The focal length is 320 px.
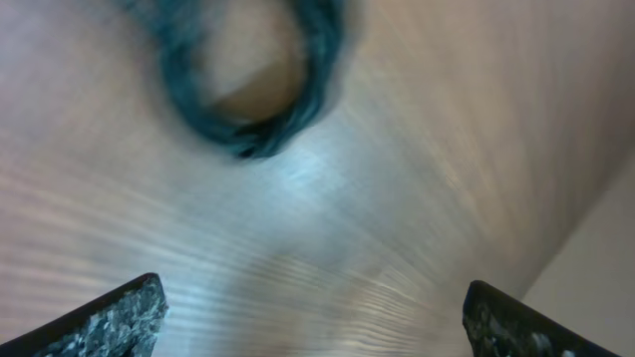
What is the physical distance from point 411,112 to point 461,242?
22.7 centimetres

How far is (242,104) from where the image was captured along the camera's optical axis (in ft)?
0.532

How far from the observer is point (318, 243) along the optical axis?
242 millimetres

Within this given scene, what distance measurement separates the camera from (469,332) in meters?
0.093

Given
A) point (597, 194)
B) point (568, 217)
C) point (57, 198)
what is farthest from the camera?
point (597, 194)

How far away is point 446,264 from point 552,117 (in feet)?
0.718

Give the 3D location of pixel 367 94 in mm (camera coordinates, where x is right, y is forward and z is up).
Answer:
(32, 205, 53)

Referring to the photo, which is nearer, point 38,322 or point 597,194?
point 38,322

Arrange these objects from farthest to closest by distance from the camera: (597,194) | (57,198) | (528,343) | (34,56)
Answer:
1. (597,194)
2. (57,198)
3. (34,56)
4. (528,343)

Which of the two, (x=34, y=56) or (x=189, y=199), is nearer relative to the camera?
(x=34, y=56)

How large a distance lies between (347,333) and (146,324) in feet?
0.929

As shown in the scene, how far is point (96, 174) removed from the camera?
0.139m

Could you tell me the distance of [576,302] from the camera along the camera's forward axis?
2.221ft

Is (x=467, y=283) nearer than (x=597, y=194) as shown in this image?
Yes

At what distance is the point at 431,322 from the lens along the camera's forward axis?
1.502ft

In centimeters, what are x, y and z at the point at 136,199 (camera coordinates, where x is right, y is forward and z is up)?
(-8.6, 15.3, -1.0)

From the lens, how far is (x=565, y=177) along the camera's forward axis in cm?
51.2

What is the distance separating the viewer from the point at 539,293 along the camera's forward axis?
0.721 metres

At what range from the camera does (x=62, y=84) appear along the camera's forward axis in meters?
0.119

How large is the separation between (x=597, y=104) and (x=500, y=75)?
286 millimetres

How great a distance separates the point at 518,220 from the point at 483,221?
119 millimetres

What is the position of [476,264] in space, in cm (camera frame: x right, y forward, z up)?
(22.9, 46.0, -12.4)

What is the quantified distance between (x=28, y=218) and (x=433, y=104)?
0.247m
